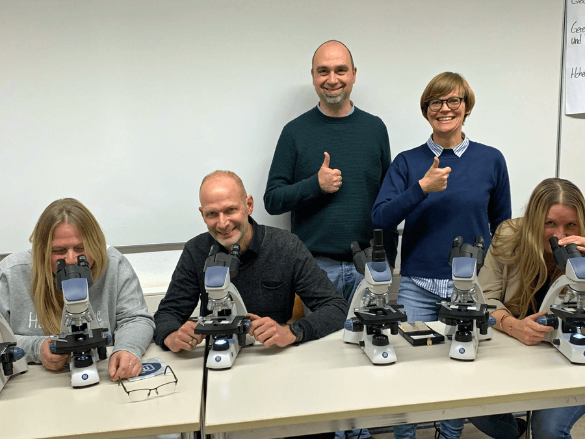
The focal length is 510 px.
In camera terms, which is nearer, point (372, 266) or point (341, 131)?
point (372, 266)

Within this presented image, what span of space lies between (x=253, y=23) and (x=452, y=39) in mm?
1207

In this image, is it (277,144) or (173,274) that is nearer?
(173,274)

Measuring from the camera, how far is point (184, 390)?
1619 mm

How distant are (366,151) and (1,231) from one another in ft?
6.82

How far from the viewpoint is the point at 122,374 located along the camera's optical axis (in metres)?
1.70

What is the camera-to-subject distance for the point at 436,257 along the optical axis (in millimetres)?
2406

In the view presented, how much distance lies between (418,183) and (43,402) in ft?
5.54

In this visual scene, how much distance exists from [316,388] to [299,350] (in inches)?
12.2

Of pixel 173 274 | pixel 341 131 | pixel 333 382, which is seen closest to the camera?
pixel 333 382

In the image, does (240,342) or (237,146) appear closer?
(240,342)

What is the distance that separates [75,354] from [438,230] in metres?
1.65

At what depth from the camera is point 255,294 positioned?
2168mm

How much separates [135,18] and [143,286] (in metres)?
1.51

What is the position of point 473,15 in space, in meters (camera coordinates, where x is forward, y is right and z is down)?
(3.09, 1.10, -1.24)

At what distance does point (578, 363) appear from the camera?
174cm

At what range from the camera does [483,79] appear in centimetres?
316

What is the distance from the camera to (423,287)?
7.98 feet

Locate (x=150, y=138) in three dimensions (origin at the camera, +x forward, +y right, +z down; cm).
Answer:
(288, -81, -46)

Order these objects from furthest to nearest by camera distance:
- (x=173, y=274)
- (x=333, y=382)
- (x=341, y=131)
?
(x=341, y=131) → (x=173, y=274) → (x=333, y=382)

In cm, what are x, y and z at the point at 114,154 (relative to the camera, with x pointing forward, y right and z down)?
(286, -101, -37)

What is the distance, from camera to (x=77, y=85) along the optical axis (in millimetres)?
2765

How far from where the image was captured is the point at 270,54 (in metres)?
2.91
